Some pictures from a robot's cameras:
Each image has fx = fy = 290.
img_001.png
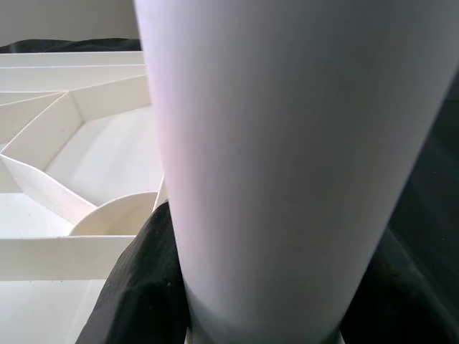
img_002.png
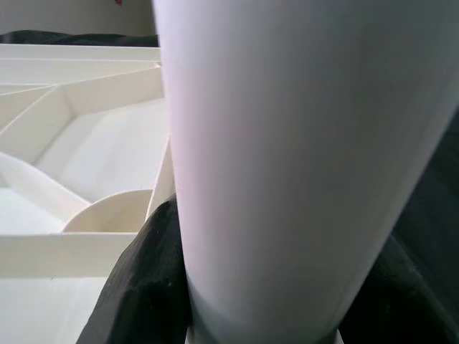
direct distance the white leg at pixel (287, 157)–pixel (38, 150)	22.8 cm
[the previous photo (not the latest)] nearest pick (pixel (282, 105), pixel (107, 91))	pixel (282, 105)
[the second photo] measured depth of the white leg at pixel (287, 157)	4.5 cm
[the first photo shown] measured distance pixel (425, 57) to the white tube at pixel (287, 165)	2.3 cm
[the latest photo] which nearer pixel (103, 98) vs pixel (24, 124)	pixel (24, 124)
